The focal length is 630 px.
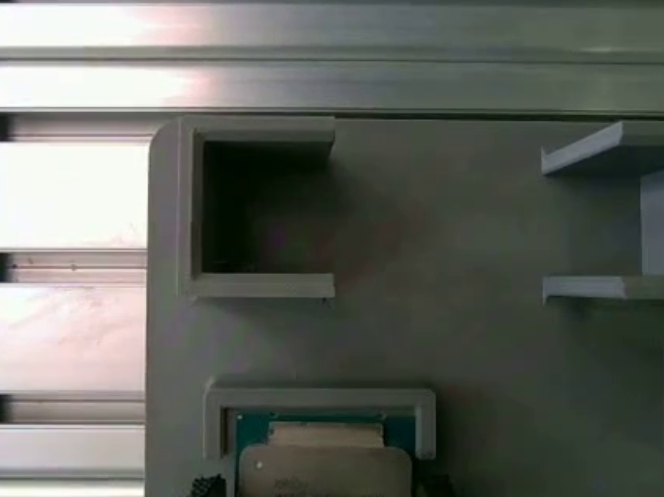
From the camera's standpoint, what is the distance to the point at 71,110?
0.563 ft

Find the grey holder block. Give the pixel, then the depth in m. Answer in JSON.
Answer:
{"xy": [490, 263], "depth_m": 0.174}

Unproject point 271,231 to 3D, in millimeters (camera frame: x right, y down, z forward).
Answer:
(-17, -4, 168)

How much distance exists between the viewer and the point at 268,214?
168mm

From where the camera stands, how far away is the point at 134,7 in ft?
0.57

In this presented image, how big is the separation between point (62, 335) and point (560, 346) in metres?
0.14

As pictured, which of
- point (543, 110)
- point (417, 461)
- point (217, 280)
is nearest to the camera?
point (217, 280)

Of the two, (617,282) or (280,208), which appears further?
(280,208)

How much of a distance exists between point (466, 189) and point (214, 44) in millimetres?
81

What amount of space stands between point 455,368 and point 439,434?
0.02 metres

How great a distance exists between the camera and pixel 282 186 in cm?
16.9

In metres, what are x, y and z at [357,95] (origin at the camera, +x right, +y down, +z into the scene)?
(0.007, -0.043, 0.178)

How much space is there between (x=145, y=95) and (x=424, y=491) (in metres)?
0.13

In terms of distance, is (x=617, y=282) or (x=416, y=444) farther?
(x=416, y=444)

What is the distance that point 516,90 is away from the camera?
0.18m

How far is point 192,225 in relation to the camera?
12.9 cm

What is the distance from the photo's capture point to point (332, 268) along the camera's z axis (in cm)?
17.0

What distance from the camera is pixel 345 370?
169 millimetres
